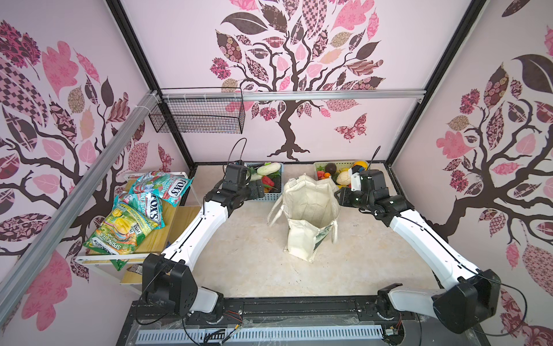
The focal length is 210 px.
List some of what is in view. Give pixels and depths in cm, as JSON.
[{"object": "green yellow snack bag", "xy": [125, 225], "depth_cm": 55.0}, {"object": "red bell pepper", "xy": [265, 179], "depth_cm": 106.3}, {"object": "pale green napa cabbage", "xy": [267, 169], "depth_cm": 107.1}]
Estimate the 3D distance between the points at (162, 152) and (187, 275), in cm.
75.7
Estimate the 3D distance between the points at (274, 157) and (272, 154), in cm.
2.2
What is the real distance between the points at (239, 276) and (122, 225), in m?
0.47
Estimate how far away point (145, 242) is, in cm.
58.2
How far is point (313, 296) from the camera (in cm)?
79.2
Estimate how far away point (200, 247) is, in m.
0.48
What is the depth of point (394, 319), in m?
0.73
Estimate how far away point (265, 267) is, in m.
0.87
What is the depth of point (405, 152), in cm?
115.5
